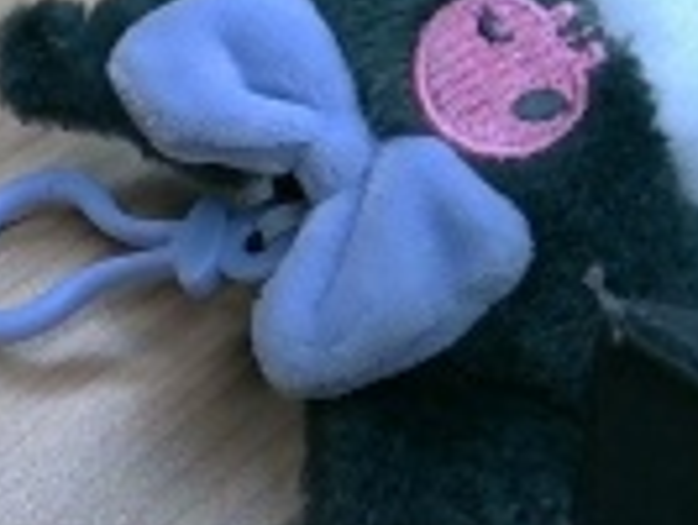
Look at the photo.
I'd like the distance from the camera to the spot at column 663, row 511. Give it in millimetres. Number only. 90
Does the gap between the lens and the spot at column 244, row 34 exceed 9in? no
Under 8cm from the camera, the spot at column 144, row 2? no
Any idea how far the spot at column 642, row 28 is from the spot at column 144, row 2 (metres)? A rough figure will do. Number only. 0.06
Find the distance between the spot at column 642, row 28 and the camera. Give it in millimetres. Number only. 126
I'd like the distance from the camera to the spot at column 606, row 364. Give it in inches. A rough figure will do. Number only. 4
